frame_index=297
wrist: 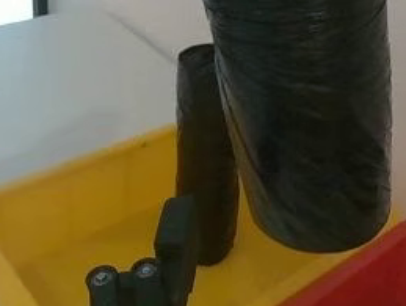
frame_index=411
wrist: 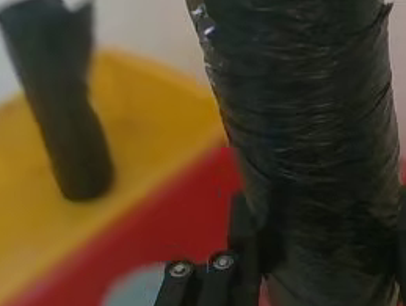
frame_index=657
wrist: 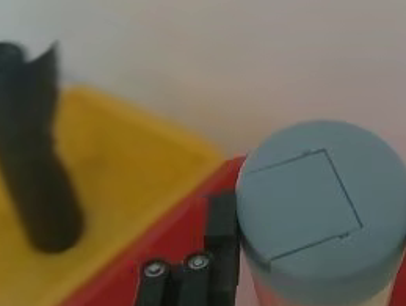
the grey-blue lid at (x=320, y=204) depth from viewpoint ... 161 millimetres
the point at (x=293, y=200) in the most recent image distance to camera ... 163 millimetres
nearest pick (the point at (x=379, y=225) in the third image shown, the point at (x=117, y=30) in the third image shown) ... the point at (x=379, y=225) in the third image shown
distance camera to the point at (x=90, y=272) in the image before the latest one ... 408 millimetres
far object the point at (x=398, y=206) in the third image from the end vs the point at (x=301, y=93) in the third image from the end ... the point at (x=398, y=206) in the third image from the end
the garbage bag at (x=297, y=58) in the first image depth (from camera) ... 147 millimetres
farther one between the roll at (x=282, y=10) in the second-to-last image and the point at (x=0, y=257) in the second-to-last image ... the point at (x=0, y=257) in the second-to-last image
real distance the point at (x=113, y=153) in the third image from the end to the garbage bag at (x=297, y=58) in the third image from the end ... 323 millimetres
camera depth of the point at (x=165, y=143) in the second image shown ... 590 millimetres
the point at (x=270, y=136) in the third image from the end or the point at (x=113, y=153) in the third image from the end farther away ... the point at (x=113, y=153) in the third image from the end
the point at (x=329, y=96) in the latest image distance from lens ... 482 millimetres
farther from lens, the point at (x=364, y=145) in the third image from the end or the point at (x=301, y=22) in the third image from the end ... the point at (x=364, y=145) in the third image from the end
